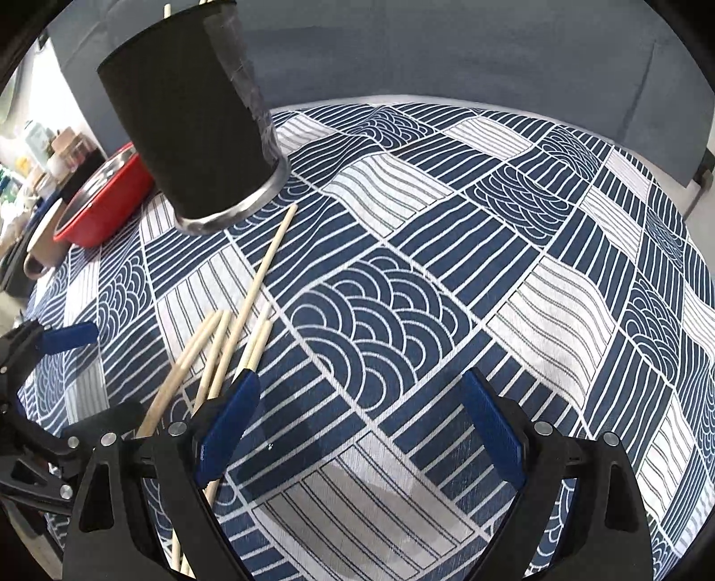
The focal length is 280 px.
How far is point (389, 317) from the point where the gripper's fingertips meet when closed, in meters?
0.03

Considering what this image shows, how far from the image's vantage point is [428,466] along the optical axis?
0.10 metres

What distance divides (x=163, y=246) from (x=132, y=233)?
0.07 m

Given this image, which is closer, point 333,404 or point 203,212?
point 333,404

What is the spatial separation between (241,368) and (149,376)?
73mm

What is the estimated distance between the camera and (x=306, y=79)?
261 millimetres

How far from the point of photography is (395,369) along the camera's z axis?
0.409 feet

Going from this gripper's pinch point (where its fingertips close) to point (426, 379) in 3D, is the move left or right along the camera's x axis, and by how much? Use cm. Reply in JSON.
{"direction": "right", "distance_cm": 3.1}

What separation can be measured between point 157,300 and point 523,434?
0.22 metres

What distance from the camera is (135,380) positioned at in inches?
5.20

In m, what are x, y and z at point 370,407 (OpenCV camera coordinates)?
(0.006, 0.049, 0.117)

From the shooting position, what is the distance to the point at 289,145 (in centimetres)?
24.4

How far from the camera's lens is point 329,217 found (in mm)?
178

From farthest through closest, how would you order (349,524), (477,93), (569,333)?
(477,93) → (569,333) → (349,524)

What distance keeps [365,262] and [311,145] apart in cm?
15.8

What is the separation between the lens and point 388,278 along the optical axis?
15.0 centimetres

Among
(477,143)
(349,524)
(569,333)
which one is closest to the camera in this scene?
(349,524)

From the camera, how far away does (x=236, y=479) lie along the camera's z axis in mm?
102

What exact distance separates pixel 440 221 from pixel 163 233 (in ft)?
0.76

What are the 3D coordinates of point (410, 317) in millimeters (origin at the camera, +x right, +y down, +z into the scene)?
(27, 10, 137)

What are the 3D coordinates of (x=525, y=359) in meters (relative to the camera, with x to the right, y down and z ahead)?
(0.085, 0.031, 0.118)

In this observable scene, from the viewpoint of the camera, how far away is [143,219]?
217 millimetres

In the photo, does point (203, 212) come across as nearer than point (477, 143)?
Yes

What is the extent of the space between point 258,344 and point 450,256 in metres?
0.12

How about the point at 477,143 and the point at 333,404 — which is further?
the point at 477,143

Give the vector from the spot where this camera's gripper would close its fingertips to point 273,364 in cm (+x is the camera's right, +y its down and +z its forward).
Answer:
(-4.3, -0.3, 0.2)

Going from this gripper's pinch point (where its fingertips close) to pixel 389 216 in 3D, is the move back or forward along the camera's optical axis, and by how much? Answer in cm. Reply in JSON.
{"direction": "forward", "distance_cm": 4.6}
